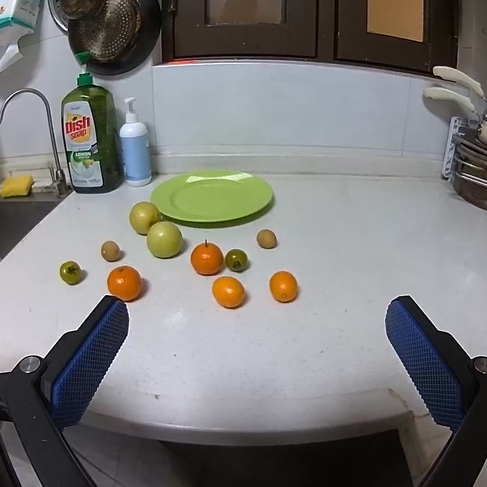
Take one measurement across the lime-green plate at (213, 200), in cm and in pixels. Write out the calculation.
True size: about 22.0 cm
Opposite edges: (150, 198), (273, 198)
Size in the image = 273 - 150 = 123 px
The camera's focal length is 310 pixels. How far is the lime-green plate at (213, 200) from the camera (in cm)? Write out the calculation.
Depth = focal length * true size / size in the image = 310 * 22.0 / 123 = 55.4 cm
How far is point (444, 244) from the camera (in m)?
0.445
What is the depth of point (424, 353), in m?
0.080
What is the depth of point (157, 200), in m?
0.532
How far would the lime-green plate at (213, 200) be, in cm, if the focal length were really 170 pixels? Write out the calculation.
Depth = focal length * true size / size in the image = 170 * 22.0 / 123 = 30.4 cm
